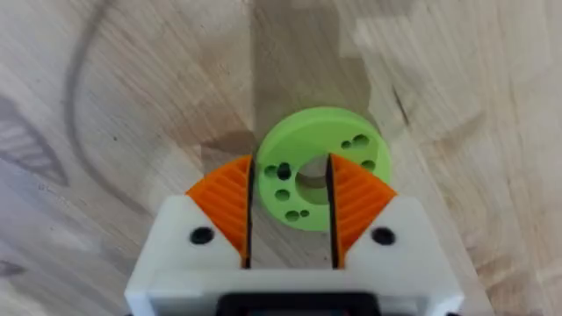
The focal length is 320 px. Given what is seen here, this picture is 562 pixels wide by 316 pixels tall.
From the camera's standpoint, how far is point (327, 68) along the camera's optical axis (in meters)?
0.191

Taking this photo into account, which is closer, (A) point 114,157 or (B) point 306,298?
(B) point 306,298

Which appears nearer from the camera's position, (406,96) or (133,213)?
(406,96)

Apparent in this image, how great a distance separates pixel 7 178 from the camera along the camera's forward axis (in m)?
0.214

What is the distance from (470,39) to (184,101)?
0.570ft

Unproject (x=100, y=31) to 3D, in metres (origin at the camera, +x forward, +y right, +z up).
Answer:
(0.173, -0.100, 0.066)

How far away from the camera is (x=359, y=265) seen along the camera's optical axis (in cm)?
12.1

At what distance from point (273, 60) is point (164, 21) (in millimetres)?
62

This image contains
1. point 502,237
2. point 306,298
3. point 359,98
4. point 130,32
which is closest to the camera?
point 306,298

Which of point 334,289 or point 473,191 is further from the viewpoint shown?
point 473,191

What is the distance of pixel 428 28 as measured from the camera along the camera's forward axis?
18.4 cm

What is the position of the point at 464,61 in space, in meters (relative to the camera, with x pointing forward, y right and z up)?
(0.195, 0.109, 0.056)

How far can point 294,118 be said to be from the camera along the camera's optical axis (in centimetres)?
19.4

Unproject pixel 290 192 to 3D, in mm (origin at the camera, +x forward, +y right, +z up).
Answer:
(209, 3, -26)

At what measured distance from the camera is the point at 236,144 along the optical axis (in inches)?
8.34

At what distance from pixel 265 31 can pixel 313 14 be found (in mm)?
28

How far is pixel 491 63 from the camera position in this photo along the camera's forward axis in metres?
0.196

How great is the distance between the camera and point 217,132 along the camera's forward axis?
207 millimetres

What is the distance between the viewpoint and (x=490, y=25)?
7.29 inches

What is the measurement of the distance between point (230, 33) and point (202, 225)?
0.342 ft

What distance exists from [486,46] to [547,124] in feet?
0.261

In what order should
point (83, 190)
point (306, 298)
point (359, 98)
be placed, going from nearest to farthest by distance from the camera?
point (306, 298) → point (359, 98) → point (83, 190)

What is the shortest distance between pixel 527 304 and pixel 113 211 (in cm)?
38.9
